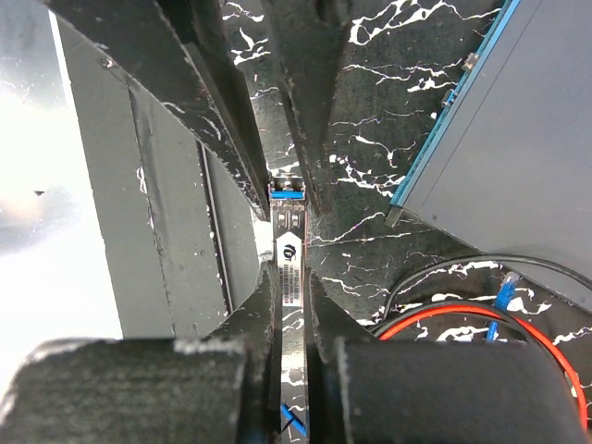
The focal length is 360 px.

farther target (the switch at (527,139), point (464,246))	Point (464,246).
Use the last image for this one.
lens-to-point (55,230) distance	38.7cm.
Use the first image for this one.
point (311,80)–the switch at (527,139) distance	30.4cm.
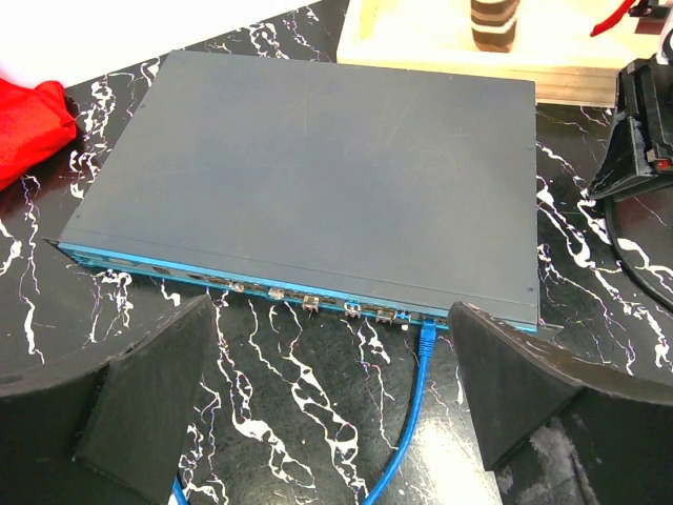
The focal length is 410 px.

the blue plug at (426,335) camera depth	34.9cm.
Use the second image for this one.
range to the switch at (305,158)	41.9cm.
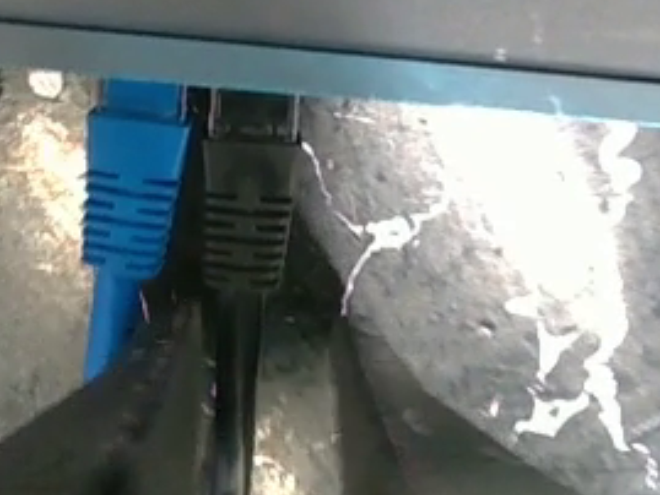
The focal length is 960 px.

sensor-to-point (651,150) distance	15.2cm.
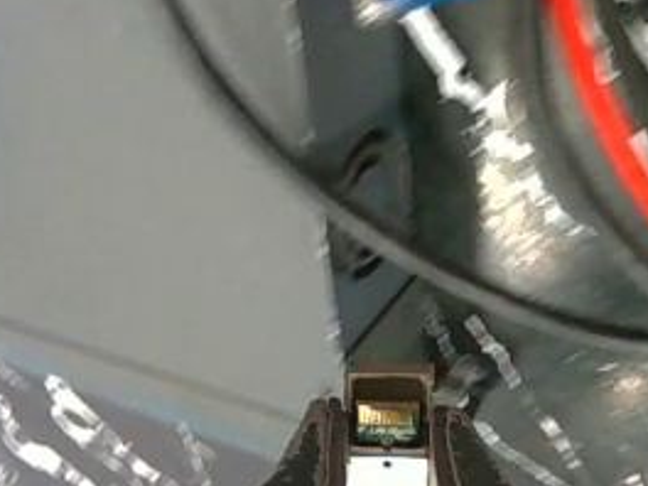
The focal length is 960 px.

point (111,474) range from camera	43.1cm.
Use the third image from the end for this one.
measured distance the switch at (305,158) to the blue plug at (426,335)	21.1cm.
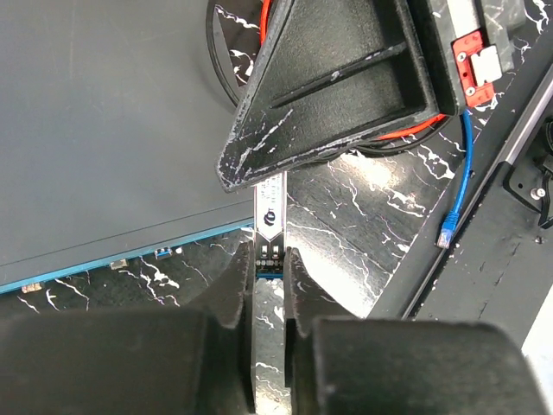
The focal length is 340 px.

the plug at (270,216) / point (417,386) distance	10.9cm.
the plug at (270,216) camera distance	13.7cm.
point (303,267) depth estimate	11.4cm.
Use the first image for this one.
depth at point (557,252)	32.0cm.
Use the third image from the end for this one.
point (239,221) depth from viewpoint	13.8cm.
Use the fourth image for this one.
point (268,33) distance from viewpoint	19.6cm.
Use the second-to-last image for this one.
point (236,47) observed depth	20.3cm.
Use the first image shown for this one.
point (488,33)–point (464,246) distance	20.4cm.
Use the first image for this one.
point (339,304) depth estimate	9.7cm.
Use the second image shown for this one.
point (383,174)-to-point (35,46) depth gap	10.6cm.
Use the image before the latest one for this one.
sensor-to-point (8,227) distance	28.4cm.
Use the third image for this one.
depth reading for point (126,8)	9.7cm.
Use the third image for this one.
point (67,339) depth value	15.3cm.
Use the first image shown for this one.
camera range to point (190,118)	9.1cm.
